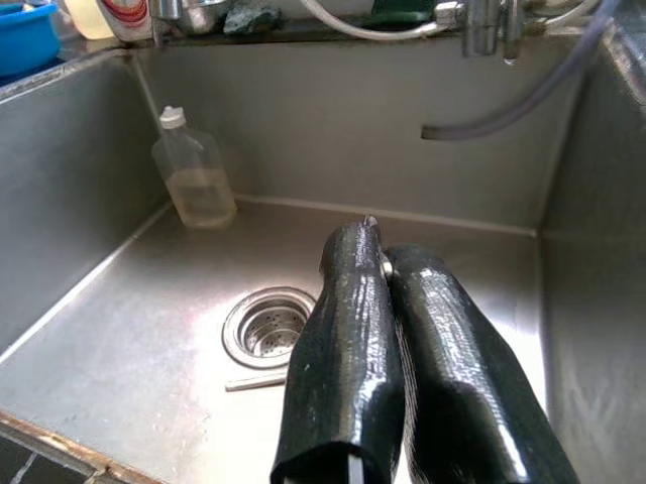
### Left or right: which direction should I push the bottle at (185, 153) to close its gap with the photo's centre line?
Right.

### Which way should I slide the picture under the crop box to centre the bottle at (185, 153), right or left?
Right.

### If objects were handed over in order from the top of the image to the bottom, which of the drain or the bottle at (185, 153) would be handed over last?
The drain.

